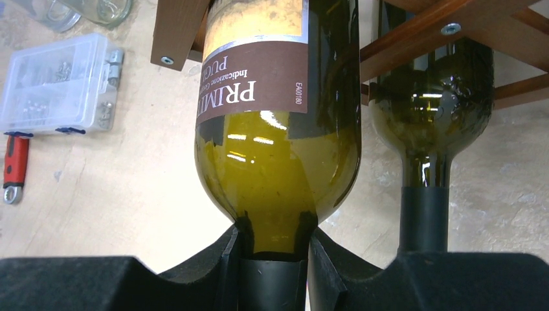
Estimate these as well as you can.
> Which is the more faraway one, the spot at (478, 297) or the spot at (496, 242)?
the spot at (496, 242)
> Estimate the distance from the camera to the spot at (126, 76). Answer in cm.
41.3 centimeters
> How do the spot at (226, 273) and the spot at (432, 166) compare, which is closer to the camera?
the spot at (226, 273)
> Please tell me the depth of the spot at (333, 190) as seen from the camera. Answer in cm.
10.7 centimeters
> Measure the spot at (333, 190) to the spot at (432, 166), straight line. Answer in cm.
9.8 centimeters
